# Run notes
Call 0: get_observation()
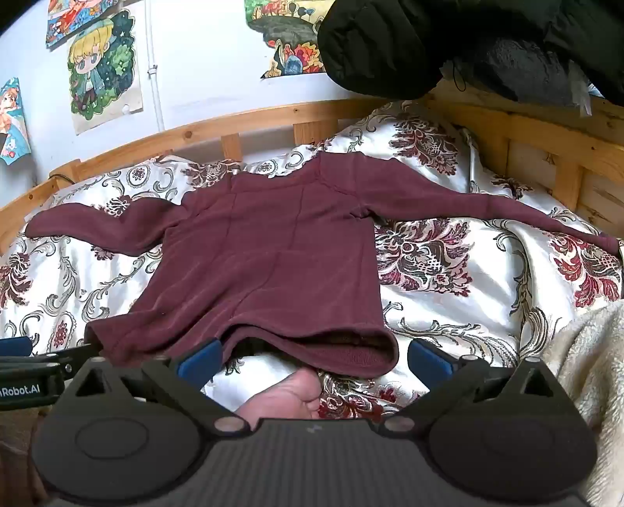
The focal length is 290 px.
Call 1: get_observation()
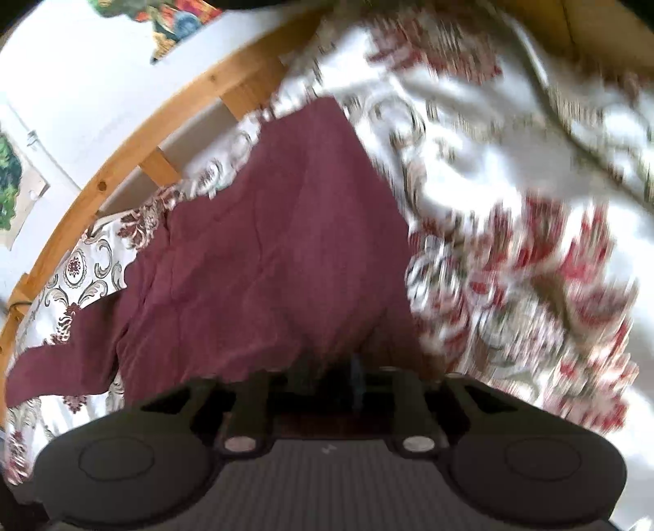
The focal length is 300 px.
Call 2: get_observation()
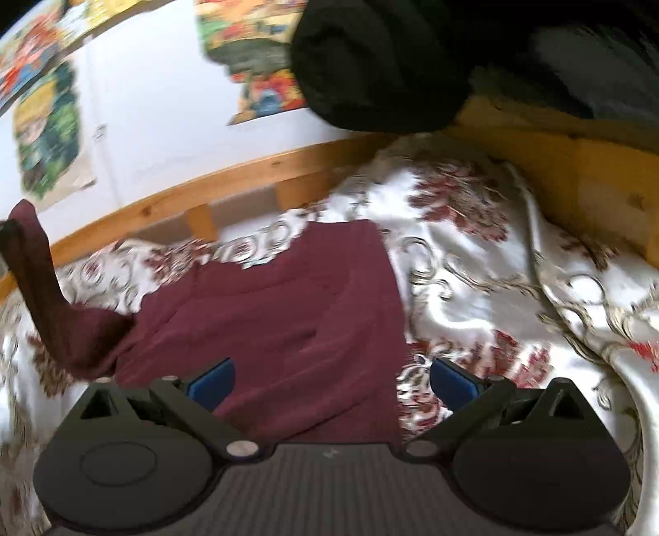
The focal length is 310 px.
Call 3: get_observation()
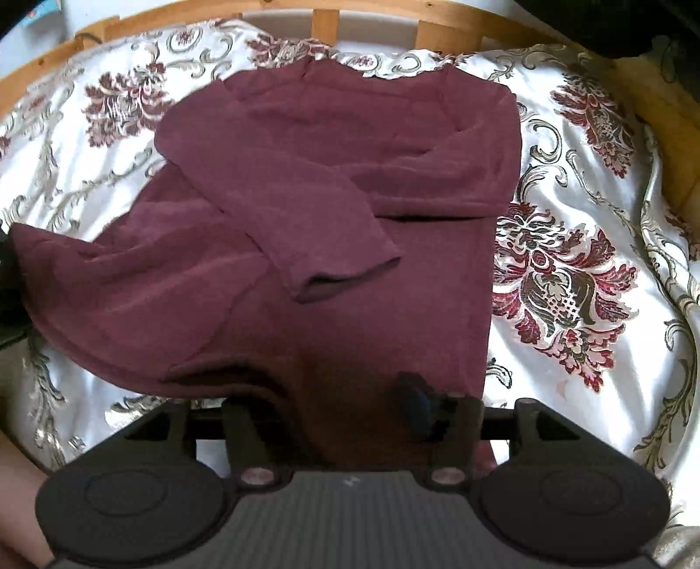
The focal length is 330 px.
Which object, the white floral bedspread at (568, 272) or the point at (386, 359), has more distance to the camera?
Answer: white floral bedspread at (568, 272)
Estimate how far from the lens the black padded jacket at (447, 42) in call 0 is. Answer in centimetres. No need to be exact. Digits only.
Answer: 35
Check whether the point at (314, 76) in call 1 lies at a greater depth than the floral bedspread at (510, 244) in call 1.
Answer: yes
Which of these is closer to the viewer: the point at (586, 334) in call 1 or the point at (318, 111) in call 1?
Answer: point at (586, 334) in call 1
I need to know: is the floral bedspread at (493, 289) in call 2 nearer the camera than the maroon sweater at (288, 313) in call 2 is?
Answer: yes
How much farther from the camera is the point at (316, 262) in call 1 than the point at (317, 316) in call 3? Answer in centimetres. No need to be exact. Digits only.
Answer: 5
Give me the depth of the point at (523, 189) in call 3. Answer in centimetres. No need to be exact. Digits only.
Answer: 29
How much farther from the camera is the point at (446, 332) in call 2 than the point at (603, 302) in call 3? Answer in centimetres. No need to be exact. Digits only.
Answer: 8
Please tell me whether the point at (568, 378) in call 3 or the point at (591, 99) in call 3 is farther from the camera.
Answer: point at (591, 99) in call 3
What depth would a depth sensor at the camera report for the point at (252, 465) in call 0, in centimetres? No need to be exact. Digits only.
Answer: 4
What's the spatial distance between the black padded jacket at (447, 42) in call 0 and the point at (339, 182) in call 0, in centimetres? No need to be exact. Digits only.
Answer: 35
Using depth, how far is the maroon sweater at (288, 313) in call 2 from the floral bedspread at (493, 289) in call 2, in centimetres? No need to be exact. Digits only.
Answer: 24
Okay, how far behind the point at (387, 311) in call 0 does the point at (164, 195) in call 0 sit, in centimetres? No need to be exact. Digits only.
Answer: 32
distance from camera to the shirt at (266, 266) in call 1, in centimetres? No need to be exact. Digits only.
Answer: 28
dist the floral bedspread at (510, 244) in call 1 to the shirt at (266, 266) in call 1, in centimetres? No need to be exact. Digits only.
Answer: 21
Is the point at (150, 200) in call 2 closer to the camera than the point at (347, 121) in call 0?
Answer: yes
